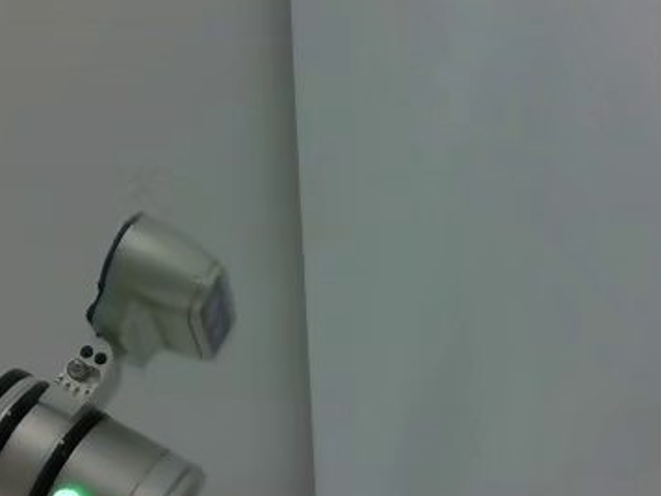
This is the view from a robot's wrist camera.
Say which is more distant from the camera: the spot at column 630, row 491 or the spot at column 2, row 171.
The spot at column 2, row 171 is the more distant one.
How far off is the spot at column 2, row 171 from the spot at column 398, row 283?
29.5cm or so.
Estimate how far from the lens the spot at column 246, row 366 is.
Somewhere near 93.1cm.
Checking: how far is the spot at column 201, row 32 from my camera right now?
Around 90.2cm.
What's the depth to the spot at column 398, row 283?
Around 82.6cm.
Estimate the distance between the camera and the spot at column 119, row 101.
Close to 85.9cm.
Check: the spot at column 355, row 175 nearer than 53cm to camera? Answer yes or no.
no
